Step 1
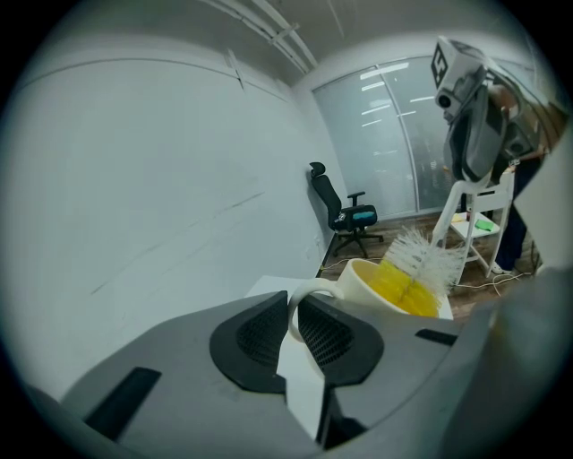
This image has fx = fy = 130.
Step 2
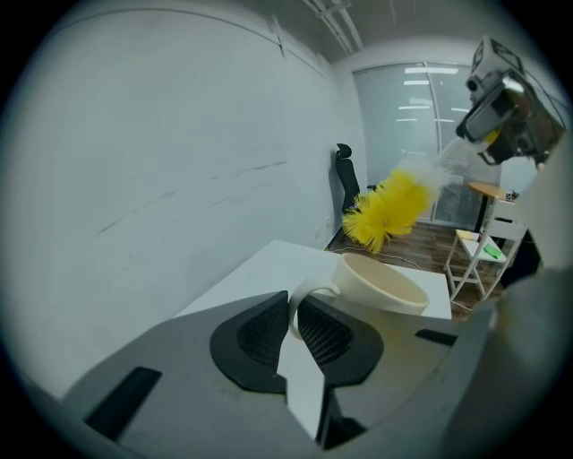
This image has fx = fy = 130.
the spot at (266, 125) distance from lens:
0.69 m
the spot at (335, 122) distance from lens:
1.44 m
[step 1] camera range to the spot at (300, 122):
1.69 m
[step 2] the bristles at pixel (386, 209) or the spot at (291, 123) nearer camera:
the bristles at pixel (386, 209)
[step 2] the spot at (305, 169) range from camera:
1.07 m
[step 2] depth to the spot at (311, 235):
1.27 m
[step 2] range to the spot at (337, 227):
1.83 m
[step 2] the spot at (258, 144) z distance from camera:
0.68 m
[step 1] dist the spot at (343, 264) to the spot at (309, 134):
1.98 m
